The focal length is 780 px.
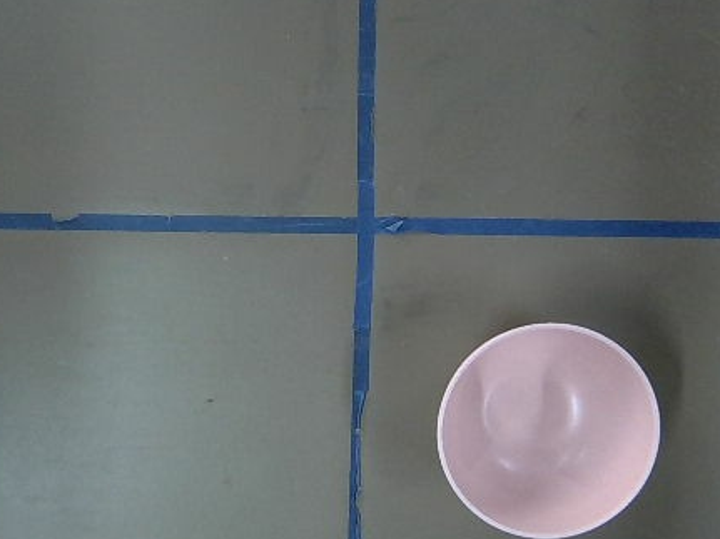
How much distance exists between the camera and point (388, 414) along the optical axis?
46.8 cm

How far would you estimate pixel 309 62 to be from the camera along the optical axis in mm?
455

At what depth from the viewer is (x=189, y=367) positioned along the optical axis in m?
0.464

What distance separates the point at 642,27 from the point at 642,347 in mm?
185

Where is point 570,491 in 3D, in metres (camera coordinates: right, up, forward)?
(0.121, -0.128, 0.447)

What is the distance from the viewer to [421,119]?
45.7cm

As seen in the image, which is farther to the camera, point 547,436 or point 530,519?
point 547,436

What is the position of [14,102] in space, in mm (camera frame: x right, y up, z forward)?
(-203, 98, 453)

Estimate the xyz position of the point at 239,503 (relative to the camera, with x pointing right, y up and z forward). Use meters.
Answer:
(-0.074, -0.144, 0.469)

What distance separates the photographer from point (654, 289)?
0.465 m

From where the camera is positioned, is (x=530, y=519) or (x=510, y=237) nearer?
(x=530, y=519)

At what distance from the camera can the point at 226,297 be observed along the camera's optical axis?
461mm

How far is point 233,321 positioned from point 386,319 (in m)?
0.092

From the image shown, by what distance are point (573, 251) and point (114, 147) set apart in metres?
0.277

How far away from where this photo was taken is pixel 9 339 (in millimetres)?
460

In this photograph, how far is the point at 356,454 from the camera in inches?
18.43

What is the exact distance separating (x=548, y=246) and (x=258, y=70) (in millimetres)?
198

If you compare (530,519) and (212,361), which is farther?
(212,361)

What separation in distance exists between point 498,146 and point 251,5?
16.4 cm

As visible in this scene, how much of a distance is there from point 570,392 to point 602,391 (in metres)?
0.022

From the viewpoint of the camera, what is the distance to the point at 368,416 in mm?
468
